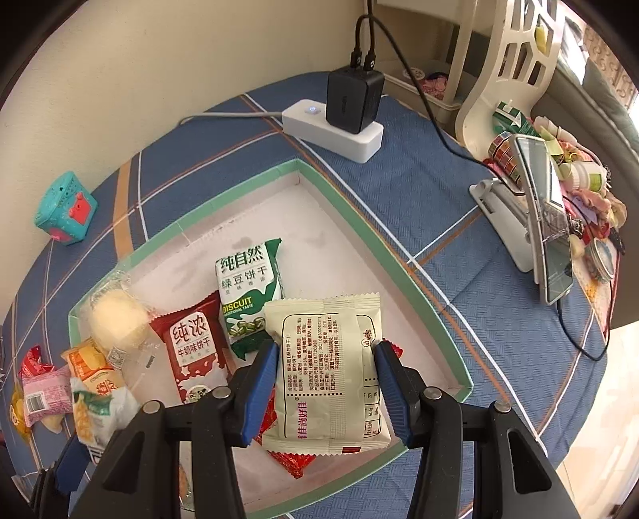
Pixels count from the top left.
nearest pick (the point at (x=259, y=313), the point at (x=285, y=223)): point at (x=259, y=313)
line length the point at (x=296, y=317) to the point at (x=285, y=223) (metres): 0.108
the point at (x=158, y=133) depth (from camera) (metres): 0.277
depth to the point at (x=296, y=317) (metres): 0.123
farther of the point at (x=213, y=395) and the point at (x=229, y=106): point at (x=229, y=106)
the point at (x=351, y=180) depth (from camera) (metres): 0.225
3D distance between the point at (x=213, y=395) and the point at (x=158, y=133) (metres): 0.417
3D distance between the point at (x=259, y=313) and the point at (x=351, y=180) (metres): 0.156
